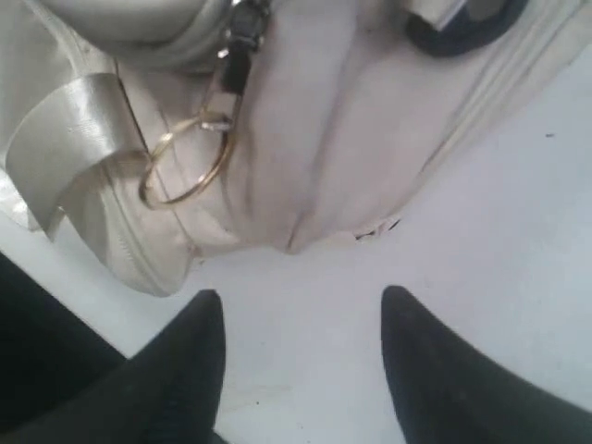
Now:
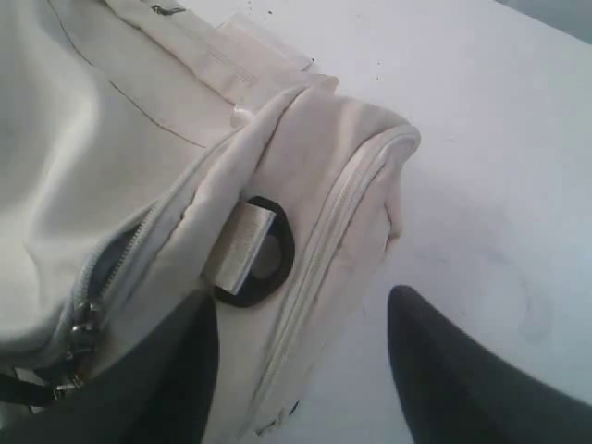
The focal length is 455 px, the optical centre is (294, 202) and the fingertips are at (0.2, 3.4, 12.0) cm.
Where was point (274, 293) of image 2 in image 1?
[482, 48]
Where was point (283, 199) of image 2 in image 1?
out of view
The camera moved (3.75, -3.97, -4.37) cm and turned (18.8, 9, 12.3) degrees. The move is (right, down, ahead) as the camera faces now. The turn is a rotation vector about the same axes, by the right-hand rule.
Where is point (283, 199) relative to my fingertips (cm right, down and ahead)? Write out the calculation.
Match in image 1: out of view, so can't triangulate
Depth ≈ 21.0 cm
Right of the camera = (x - centre x) * depth / focal length = (283 - 294) * 21.0 / 455 = -0.5 cm
Down from the camera = (y - centre y) * depth / focal length = (199 - 202) * 21.0 / 455 = -0.1 cm
Offset = (right, down, depth) - fingertips = (-0.5, -0.1, 21.0) - (0.2, 3.4, 12.0) = (-0.7, -3.5, 9.0) cm
Is that point where the fingertips would close? no
